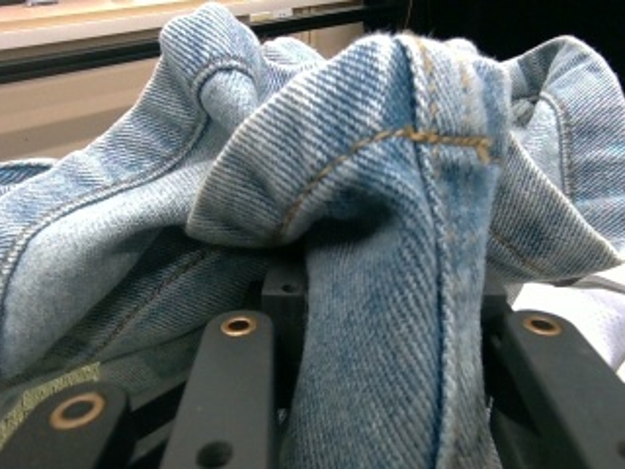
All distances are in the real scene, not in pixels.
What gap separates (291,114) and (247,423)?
0.044m

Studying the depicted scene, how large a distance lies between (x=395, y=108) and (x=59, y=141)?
1.575 meters

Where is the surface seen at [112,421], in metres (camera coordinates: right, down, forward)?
(-0.027, 0.025, 0.057)

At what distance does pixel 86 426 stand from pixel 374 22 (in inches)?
67.18

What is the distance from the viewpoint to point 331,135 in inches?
2.53

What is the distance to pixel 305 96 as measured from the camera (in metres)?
0.065

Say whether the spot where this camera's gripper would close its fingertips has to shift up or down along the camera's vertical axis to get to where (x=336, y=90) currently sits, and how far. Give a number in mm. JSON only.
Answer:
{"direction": "up", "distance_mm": 29}

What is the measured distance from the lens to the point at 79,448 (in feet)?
0.172

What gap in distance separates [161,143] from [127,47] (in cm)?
133.0

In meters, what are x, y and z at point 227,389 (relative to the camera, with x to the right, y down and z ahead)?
(-0.011, 0.021, 0.057)

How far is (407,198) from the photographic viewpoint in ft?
0.205

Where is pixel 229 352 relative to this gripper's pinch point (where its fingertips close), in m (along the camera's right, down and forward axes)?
(-0.025, 0.011, -0.048)

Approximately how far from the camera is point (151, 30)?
1.269 meters

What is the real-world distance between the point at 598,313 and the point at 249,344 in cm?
49.8

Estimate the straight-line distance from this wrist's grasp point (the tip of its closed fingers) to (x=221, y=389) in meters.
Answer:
0.062

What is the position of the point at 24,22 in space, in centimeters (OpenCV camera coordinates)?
(-76.7, -56.5, 113.9)

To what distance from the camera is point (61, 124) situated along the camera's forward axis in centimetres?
135.1

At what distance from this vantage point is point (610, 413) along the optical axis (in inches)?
2.03

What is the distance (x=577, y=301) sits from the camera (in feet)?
1.503

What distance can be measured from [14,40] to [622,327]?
1.397m

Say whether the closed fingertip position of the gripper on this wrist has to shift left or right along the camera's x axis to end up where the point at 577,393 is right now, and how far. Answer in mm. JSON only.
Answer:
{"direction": "right", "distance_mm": 23}

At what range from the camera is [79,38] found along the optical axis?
3.830ft
